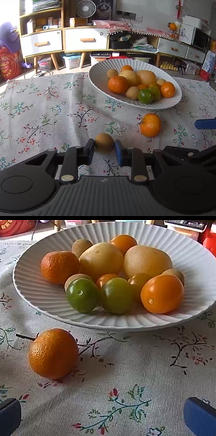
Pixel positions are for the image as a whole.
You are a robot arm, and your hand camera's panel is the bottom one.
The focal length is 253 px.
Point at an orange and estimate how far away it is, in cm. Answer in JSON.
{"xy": [53, 353], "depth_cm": 16.8}
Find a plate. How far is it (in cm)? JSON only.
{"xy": [206, 274], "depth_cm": 23.1}
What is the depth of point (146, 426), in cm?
15.3
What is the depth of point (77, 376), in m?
0.187
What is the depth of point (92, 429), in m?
0.155
